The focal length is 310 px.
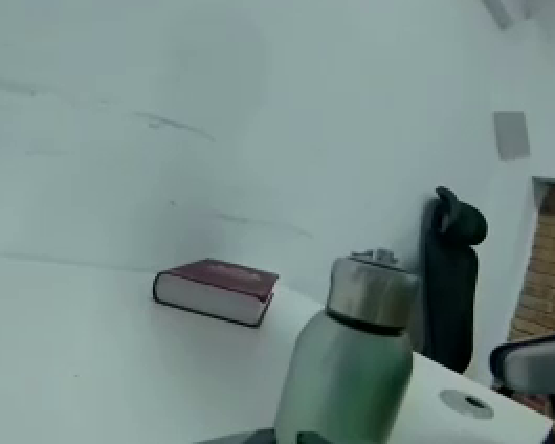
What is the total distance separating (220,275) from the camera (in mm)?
492

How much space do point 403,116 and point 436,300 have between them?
577 millimetres

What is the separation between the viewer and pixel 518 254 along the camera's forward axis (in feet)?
4.149

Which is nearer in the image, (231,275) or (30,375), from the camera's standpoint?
(30,375)

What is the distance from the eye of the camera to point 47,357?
21.9 centimetres

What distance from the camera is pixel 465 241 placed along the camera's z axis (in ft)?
3.470

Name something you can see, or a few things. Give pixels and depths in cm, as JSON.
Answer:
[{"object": "cup", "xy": [350, 361], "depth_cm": 14.9}]

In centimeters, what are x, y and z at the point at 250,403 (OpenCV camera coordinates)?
(-2.4, 14.8, 23.2)

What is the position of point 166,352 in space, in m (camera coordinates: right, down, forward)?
(-0.111, 0.126, 0.286)

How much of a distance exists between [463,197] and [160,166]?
114.1 cm

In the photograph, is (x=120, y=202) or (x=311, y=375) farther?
(x=120, y=202)

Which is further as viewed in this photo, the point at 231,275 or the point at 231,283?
the point at 231,275

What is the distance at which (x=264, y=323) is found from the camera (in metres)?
0.448

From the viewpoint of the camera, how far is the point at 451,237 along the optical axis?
0.977m

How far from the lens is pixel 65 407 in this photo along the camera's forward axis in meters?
0.168

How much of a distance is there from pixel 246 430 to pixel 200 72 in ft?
2.038

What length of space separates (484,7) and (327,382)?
1.773 metres

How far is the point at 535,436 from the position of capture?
226 mm
